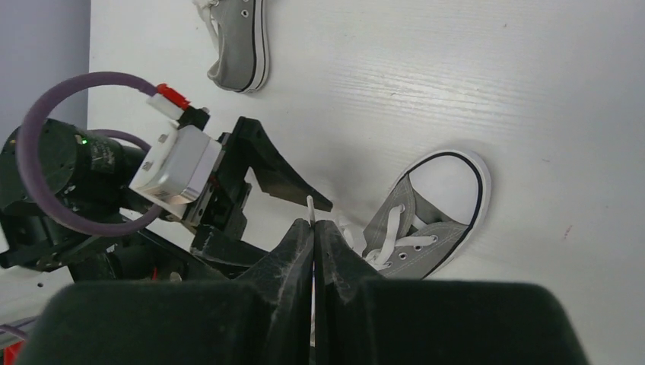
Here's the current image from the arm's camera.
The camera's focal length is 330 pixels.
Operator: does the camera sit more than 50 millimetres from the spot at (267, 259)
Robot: yes
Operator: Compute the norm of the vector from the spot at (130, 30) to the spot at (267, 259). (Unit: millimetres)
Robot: They're about 626 millimetres apart.
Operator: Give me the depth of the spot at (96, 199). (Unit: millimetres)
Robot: About 232 millimetres.
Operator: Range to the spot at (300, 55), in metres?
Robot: About 0.401 metres from the camera.
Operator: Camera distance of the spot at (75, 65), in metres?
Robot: Roughly 0.658 metres.
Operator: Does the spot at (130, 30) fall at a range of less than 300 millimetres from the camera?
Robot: no
